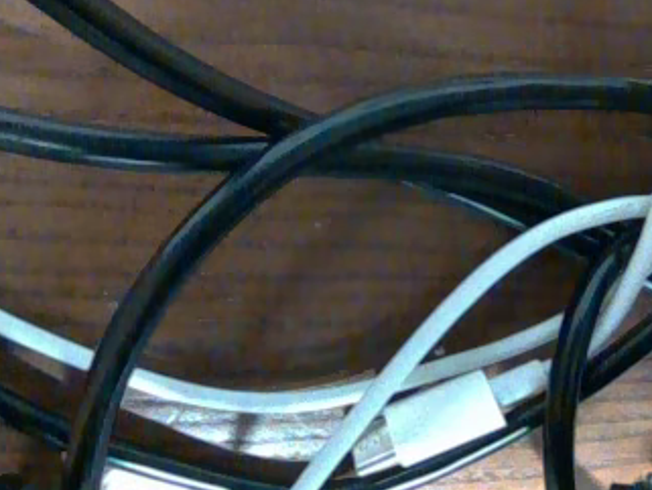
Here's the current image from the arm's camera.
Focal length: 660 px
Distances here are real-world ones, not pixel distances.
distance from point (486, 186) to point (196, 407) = 5cm
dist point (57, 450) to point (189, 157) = 5cm
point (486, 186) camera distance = 9cm
